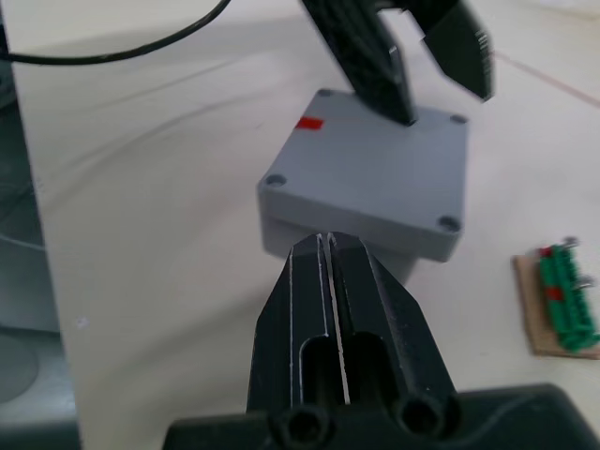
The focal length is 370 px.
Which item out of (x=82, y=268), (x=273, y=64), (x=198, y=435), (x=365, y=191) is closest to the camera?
(x=198, y=435)

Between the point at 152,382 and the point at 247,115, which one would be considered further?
the point at 247,115

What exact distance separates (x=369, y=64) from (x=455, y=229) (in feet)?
0.242

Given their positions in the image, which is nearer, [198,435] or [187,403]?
[198,435]

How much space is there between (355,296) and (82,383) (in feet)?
0.385

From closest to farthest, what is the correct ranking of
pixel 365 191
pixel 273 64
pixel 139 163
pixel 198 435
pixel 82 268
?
pixel 198 435
pixel 365 191
pixel 82 268
pixel 139 163
pixel 273 64

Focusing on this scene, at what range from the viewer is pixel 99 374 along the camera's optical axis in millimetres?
134

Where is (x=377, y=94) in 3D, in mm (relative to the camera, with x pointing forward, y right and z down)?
(150, 32, -53)

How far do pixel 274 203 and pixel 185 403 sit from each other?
0.257ft

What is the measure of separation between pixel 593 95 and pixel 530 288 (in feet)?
0.804

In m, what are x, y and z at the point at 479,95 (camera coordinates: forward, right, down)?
(0.190, 0.094, -0.067)

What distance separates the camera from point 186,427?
0.167 ft

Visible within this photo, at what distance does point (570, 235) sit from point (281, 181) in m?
0.172

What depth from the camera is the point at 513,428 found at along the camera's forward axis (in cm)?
4.3

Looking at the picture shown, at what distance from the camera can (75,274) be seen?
160 millimetres

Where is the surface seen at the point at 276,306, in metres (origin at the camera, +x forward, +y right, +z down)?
(0.071, -0.005, 0.016)

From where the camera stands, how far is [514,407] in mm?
45

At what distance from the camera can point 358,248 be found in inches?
3.46

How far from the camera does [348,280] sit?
0.243ft

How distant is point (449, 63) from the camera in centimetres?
19.8

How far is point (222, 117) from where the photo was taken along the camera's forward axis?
0.241m

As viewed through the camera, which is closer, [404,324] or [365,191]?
[404,324]

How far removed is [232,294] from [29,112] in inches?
7.47
